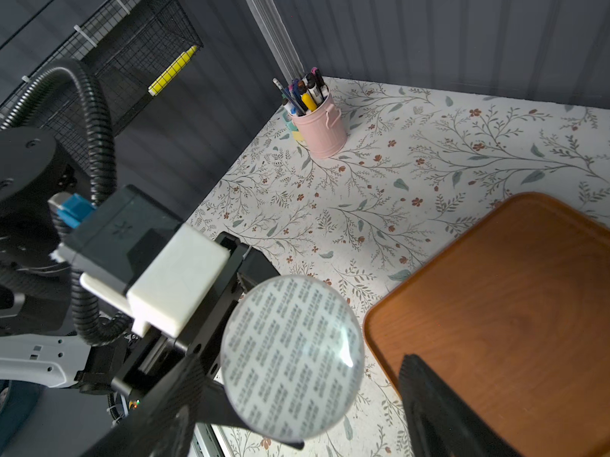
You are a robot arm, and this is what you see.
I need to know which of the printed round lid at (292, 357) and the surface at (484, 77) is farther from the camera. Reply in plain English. Of the printed round lid at (292, 357) and the surface at (484, 77), the one sitting further away is the surface at (484, 77).
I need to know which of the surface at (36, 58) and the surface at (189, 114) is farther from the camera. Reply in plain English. Of the surface at (36, 58) and the surface at (189, 114), the one sitting further away is the surface at (189, 114).
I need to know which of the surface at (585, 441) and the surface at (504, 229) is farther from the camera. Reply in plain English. Of the surface at (585, 441) and the surface at (504, 229), the one sitting further away is the surface at (504, 229).
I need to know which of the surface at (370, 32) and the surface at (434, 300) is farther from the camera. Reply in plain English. Of the surface at (370, 32) and the surface at (434, 300), the one sitting further away is the surface at (370, 32).
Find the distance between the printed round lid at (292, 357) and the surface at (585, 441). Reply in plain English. The 3D distance between the printed round lid at (292, 357) and the surface at (585, 441) comes to 34.0 cm.
